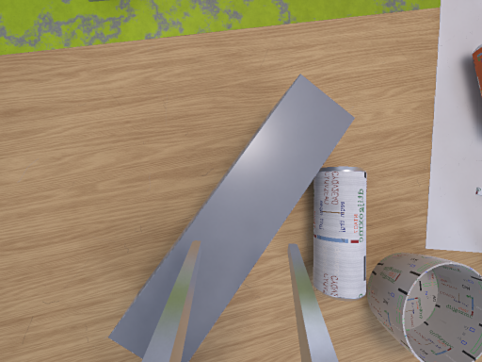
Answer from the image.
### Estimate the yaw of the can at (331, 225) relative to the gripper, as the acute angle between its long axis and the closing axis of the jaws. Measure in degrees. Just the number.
90

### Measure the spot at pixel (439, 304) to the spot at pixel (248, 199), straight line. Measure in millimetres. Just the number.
295

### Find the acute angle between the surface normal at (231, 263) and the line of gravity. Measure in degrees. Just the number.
0

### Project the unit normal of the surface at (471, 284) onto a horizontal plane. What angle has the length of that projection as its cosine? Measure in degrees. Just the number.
3

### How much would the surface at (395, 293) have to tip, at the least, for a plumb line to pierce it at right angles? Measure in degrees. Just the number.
87

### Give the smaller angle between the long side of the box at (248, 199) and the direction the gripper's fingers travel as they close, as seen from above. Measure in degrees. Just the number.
56

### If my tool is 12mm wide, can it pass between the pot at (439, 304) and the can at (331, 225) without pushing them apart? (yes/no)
Yes.

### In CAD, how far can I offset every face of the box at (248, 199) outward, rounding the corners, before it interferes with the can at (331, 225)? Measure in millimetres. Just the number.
17

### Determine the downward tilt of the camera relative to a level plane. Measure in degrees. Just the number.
82

